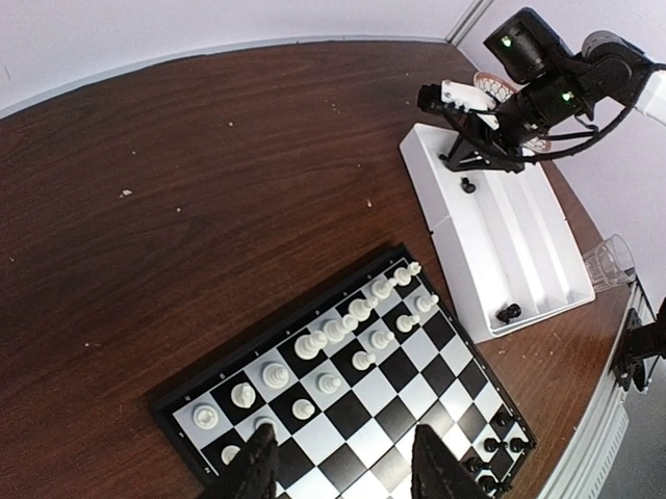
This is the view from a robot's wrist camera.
Input: How much does the wrist need to advance for the fingertips to be even with the board @ (431,378)?
Output: 0.172m.
Input: How much does the wrist need to advance for the fingertips to be even with the black pawn @ (518,446)?
Output: 0.138m.
Input: How much does the wrist need to advance for the fingertips to be even with the white tray @ (503,238)?
Output: 0.335m.
Input: How far should the fingers shift up or down, in the wrist frame, to be in line with the black pawn @ (518,446)?
Output: Down 0.224m.
Input: The board @ (431,378), left or right of the fingertips, and how much?
Output: Right 0.081m.
Input: teleop check: sideways distance from claw to the black pawn @ (518,446)?
Output: Right 0.188m.
Input: Which way should the end effector shift to line up with the white tray @ (503,238), left or right?
Output: Right.
